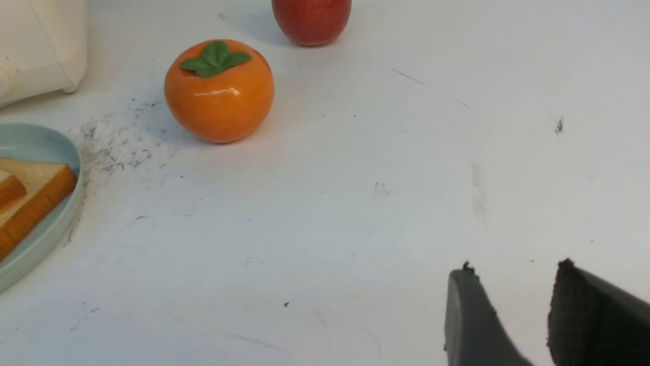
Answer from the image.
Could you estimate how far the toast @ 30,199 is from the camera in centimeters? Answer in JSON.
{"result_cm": 30}
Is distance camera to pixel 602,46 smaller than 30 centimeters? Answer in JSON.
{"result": false}
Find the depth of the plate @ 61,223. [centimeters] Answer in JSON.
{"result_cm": 31}
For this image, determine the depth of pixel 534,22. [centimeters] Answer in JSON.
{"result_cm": 49}
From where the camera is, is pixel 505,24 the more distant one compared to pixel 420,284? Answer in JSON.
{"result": true}
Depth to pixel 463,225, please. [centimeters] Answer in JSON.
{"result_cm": 29}
